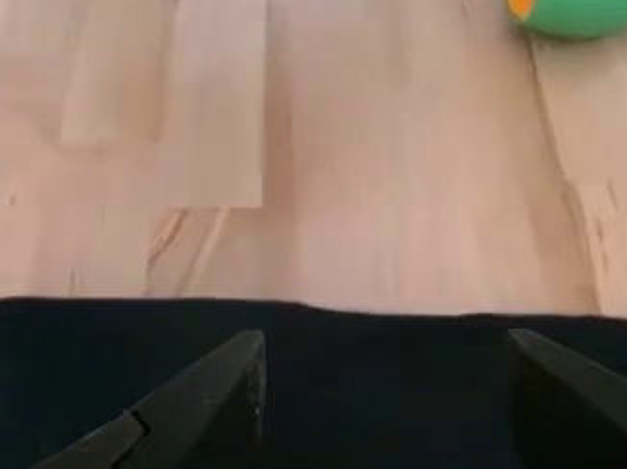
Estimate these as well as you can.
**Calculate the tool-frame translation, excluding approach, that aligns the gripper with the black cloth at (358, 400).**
3 millimeters to the left, 71 millimeters down

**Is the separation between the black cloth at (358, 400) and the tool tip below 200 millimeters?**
yes

